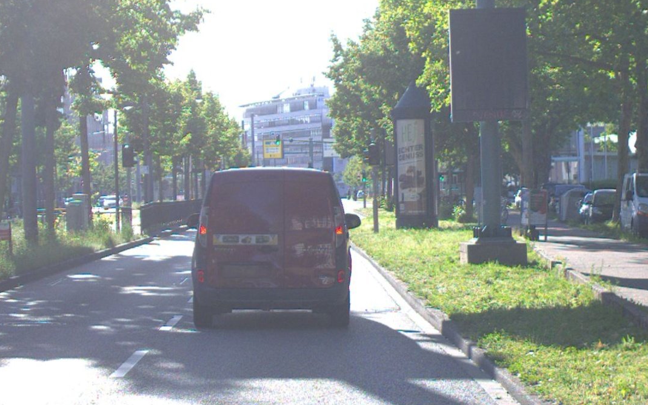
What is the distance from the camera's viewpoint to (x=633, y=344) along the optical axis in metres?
17.7

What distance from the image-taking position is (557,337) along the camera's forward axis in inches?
751

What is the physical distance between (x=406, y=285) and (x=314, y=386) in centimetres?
1807

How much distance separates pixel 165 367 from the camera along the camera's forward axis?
1826 cm

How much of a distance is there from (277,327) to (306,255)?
224 centimetres

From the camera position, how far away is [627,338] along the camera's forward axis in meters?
18.7

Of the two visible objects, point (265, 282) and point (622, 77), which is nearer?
point (265, 282)

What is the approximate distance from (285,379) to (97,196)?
1543 inches

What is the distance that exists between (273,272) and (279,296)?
0.29 meters

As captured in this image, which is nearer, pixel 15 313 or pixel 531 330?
pixel 531 330

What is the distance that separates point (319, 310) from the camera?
22.2 metres

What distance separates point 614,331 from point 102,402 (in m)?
6.55

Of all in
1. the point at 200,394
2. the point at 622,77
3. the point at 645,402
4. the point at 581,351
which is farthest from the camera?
the point at 622,77

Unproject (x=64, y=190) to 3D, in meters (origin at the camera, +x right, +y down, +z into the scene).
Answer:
(-6.31, -0.30, 50.49)

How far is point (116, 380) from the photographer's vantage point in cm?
1678

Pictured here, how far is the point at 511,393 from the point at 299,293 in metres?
6.54

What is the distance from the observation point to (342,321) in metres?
22.7

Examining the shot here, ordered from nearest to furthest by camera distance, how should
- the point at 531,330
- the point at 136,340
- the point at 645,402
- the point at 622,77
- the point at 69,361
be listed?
the point at 645,402 → the point at 69,361 → the point at 531,330 → the point at 136,340 → the point at 622,77

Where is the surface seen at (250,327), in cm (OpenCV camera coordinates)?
(-86, 144, 2412)

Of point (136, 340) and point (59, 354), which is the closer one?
point (59, 354)

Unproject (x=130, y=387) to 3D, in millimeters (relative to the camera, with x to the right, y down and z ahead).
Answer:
(-1505, 1434, 16172)

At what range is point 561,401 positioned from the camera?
14.0 meters

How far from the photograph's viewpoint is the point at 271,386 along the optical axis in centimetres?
1623
